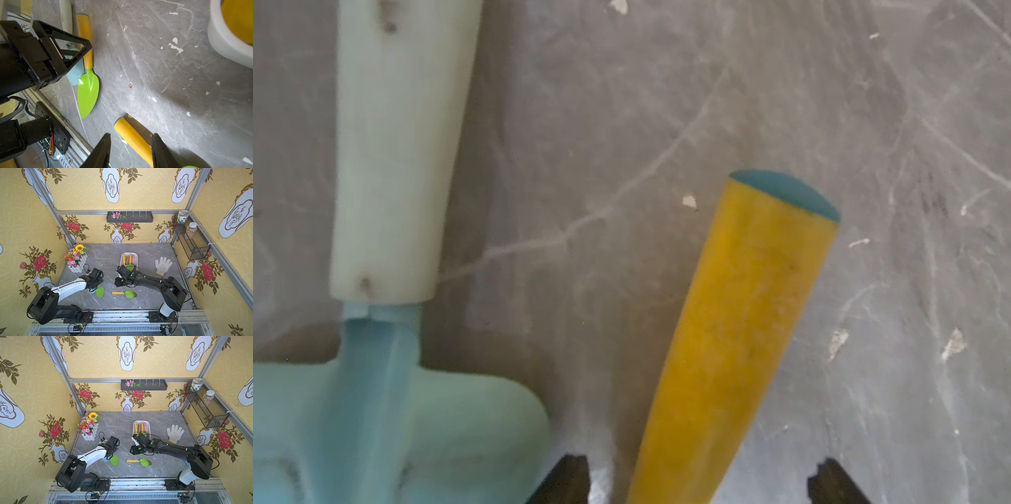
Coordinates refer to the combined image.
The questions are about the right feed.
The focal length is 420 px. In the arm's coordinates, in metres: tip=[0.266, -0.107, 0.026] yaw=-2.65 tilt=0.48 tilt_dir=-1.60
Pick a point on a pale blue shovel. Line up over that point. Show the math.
Pale blue shovel: at (362, 433)
Spot straight below the gripper: (690, 482)
Gap right in the picture ≈ -0.066 m
Gap up in the picture ≈ 0.015 m
Picture right, in the arm's axes = (cos(yaw), sin(yaw)) = (cos(-2.65), sin(-2.65)) = (-0.882, -0.472)
Picture up, in the arm's axes = (-sin(yaw), cos(yaw)) = (0.472, -0.882)
Move = gap right · picture right + gap up · picture up = -0.066 · (-0.882, -0.472) + 0.015 · (0.472, -0.882) = (0.065, 0.018) m
New position = tip + move = (0.266, -0.107) + (0.065, 0.018) = (0.331, -0.089) m
Distance to move = √(0.065² + 0.018²) = 0.067 m
Lined up before the move (within 0.02 m)? 0.067 ≥ 0.02, so no
